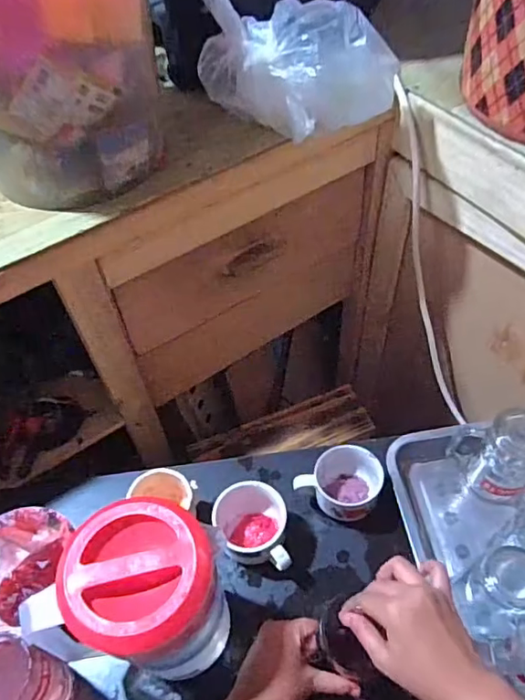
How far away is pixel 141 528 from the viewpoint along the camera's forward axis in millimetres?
447

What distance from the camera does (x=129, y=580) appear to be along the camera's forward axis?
429mm

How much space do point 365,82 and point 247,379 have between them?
0.553 meters

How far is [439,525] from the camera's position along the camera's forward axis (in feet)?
2.222

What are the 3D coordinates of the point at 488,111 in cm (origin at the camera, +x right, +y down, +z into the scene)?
(26.3, -27.4, 67.3)

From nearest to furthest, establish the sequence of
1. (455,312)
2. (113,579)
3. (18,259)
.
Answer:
(113,579), (18,259), (455,312)

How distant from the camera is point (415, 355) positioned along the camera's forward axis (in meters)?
1.010

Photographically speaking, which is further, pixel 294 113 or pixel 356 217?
pixel 356 217

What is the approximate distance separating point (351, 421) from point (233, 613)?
39.9 centimetres

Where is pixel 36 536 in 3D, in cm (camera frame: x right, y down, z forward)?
(-27.8, 23.1, 66.2)

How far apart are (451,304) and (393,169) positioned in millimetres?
222

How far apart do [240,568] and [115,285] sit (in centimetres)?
37.5

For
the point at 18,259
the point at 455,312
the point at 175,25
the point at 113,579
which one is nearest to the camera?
the point at 113,579

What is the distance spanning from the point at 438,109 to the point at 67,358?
643 millimetres

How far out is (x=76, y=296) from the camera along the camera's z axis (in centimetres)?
66.4

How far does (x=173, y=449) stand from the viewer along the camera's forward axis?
99.8 cm

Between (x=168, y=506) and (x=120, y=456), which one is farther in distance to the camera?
(x=120, y=456)

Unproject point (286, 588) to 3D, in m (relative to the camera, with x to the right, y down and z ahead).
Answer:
(0.029, 0.288, 0.640)

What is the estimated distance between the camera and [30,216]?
24.96 inches

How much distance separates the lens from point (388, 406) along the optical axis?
1118 mm

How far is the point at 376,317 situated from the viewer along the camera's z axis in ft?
3.405

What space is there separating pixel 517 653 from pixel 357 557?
0.195 m
